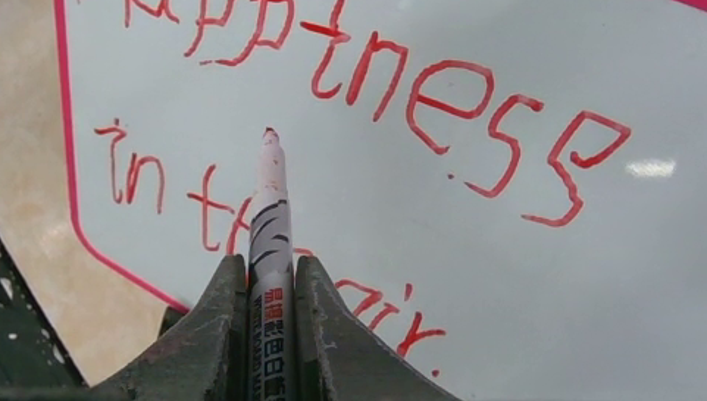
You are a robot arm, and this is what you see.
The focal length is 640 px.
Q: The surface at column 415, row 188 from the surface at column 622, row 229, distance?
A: 0.079 metres
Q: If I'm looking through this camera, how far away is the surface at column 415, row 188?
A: 0.269 metres
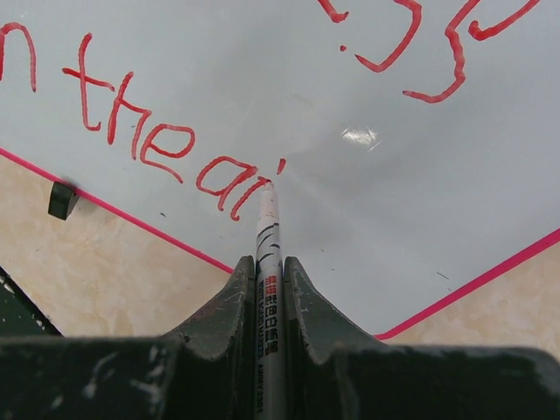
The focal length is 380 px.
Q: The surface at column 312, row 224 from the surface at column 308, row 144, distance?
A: 0.056 metres
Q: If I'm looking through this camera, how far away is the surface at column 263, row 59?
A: 0.163 metres
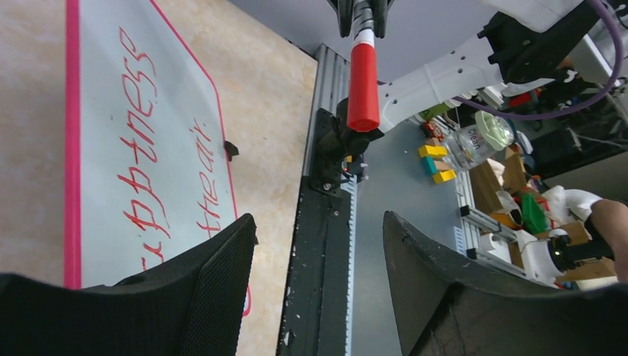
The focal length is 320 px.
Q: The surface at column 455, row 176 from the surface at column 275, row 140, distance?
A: 0.621 metres
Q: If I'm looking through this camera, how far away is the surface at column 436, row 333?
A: 0.078 metres
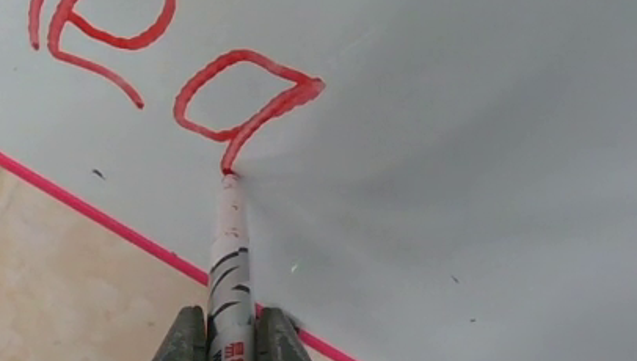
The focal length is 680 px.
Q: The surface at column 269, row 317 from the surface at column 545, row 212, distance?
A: 0.071 metres
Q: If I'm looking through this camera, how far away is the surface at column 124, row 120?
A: 0.188 metres
